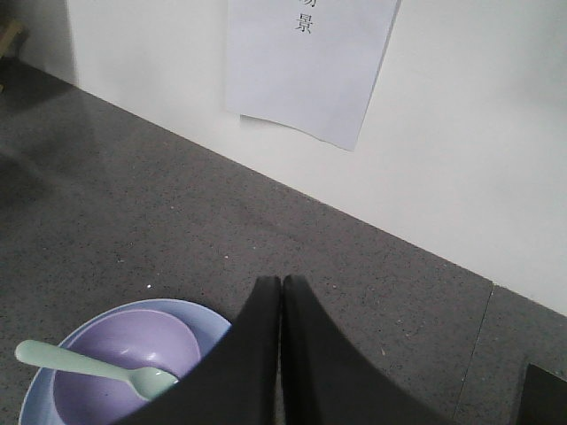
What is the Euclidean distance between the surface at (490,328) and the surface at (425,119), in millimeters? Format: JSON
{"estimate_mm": 274}
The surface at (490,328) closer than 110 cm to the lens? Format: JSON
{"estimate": true}
